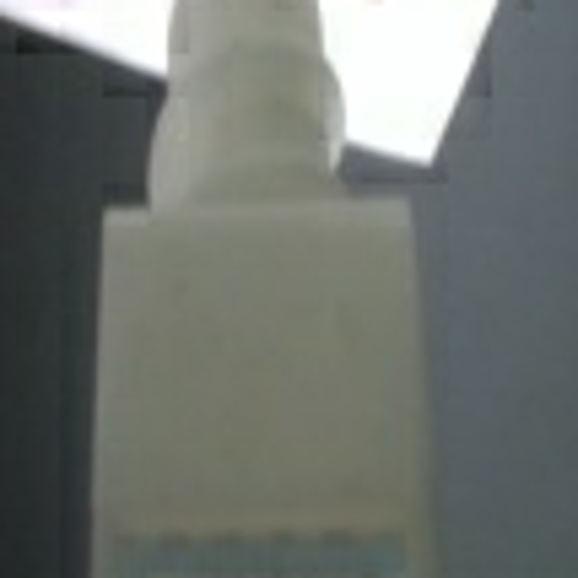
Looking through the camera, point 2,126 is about nineteen centimetres away.
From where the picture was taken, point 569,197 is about twenty-two centimetres away.
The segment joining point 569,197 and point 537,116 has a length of two centimetres.
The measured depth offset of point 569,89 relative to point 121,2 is six centimetres.
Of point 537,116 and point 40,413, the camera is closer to point 537,116.
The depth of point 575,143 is twenty-one centimetres.
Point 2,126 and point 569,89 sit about thirteen centimetres from each other.
